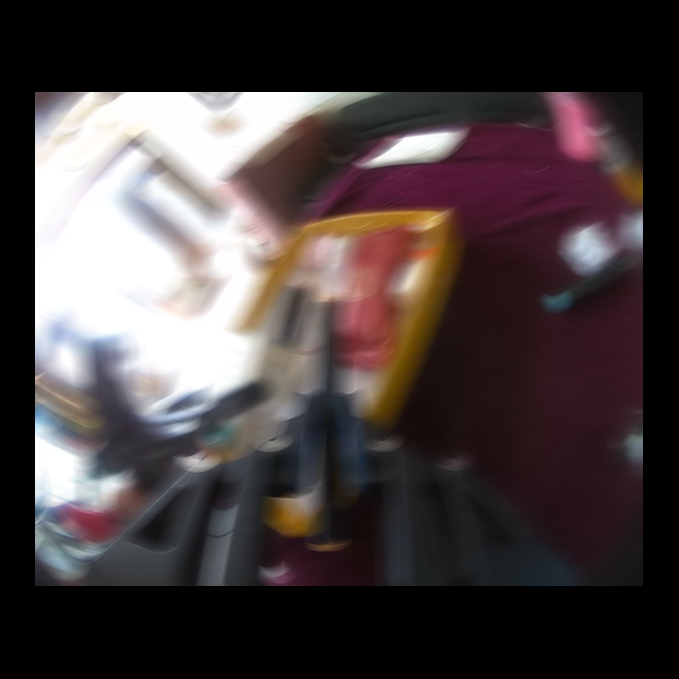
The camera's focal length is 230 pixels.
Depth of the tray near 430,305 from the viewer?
0.179 metres

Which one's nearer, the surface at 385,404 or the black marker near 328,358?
The black marker near 328,358

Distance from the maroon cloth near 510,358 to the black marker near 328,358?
0.141 metres

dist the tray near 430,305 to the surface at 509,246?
0.121 metres

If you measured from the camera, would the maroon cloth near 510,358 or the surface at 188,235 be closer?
The maroon cloth near 510,358

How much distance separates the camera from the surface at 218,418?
0.144 metres

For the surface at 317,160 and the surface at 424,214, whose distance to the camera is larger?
The surface at 317,160

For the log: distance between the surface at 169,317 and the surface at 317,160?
2.424 metres

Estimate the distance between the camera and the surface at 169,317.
2.425 metres

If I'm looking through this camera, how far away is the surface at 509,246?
0.171 metres

